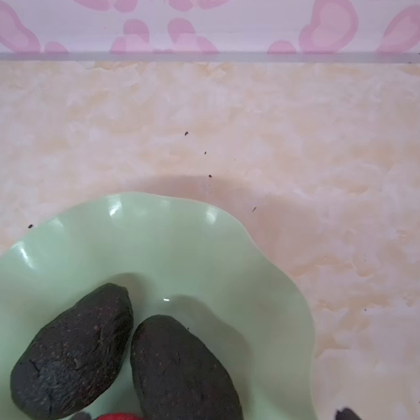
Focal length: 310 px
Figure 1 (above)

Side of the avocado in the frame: left.
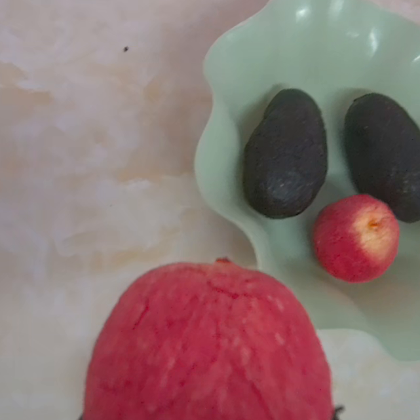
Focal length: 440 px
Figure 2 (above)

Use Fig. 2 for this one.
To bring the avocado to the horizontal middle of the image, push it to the left.
